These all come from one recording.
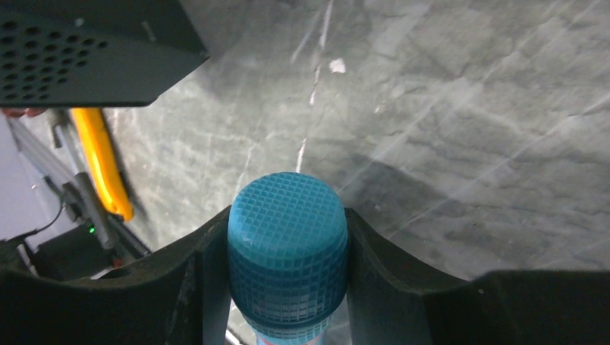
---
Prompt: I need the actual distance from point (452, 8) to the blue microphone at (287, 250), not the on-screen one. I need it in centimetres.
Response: 8.8 cm

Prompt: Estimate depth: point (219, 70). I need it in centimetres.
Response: 16.9 cm

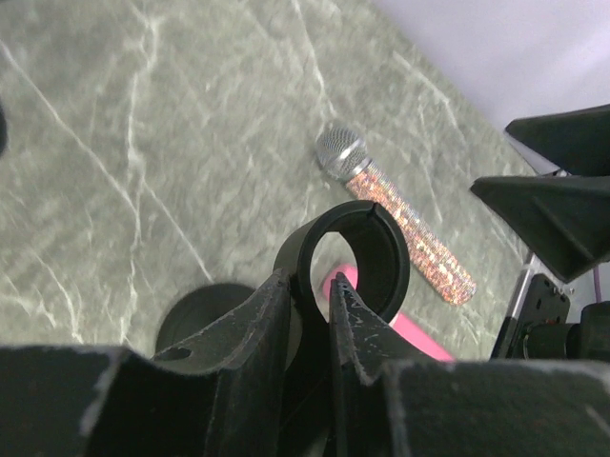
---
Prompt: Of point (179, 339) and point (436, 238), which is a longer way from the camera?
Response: point (436, 238)

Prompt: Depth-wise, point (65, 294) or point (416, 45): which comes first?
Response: point (65, 294)

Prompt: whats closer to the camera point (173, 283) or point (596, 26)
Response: point (173, 283)

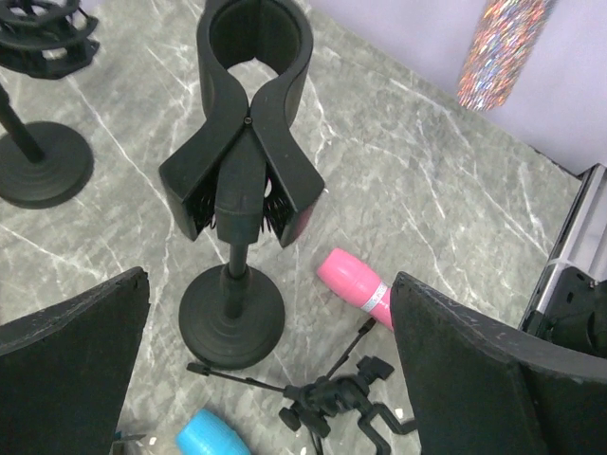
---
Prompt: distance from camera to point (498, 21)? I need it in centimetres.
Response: 28.3 cm

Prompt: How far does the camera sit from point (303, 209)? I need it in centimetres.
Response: 12.9 cm

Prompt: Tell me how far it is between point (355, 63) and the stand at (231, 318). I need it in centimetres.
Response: 42.1 cm

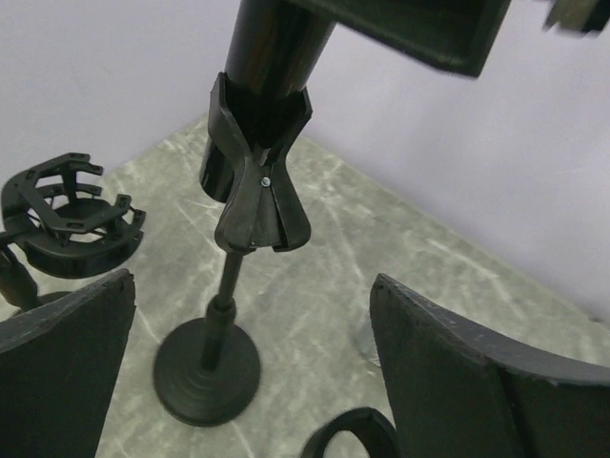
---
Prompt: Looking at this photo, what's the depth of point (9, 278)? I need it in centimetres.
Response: 27.7 cm

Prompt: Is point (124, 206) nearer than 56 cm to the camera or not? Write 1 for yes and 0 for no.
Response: 1

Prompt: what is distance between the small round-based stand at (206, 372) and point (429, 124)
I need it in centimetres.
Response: 43.2 cm

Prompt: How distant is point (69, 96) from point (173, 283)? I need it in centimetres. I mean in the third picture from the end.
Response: 18.0 cm

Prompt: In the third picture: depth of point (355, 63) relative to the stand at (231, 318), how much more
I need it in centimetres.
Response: 20.6 cm

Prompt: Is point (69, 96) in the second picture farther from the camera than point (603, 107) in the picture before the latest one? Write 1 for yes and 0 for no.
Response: 0

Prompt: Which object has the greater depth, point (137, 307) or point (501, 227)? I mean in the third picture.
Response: point (501, 227)

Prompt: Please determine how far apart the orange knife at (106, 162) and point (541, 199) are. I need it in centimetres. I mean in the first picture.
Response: 31.2 cm

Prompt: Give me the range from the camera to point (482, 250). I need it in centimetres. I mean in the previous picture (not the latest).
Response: 52.1 cm

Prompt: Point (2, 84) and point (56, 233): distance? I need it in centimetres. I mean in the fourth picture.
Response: 20.5 cm

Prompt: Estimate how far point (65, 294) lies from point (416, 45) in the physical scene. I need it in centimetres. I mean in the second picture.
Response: 50.2 cm

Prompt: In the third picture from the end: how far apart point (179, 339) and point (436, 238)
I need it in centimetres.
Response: 27.1 cm

